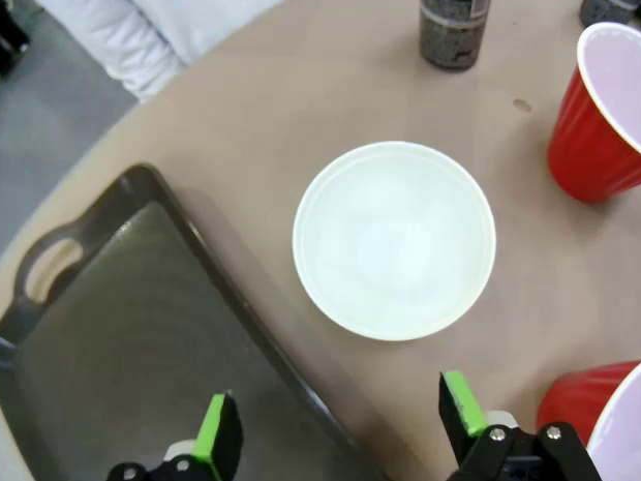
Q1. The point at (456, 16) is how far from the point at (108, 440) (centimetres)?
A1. About 40.3 centimetres

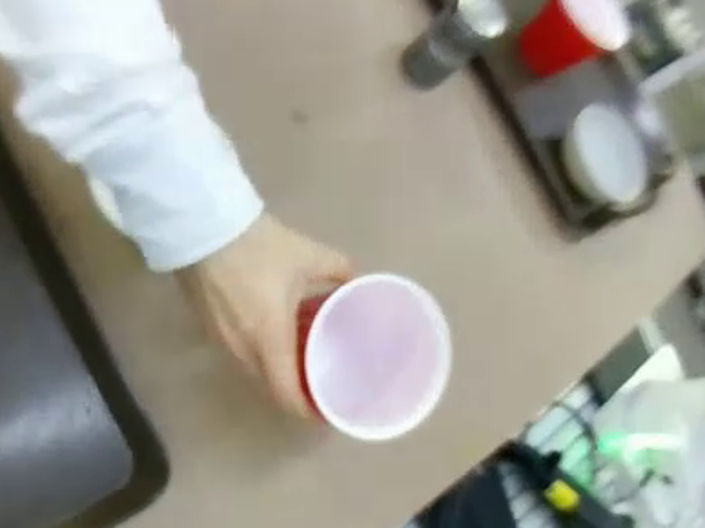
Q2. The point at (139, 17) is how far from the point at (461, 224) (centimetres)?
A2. About 39.9 centimetres

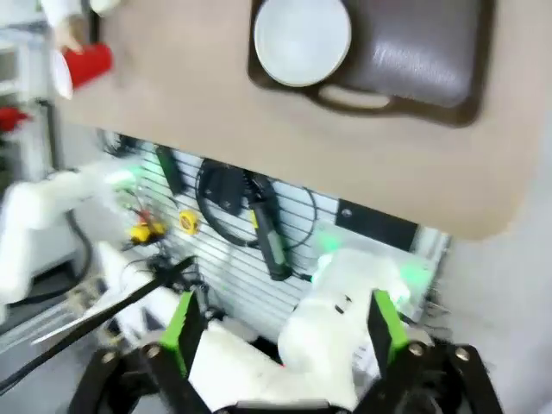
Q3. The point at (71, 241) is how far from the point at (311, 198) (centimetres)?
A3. About 465.4 centimetres

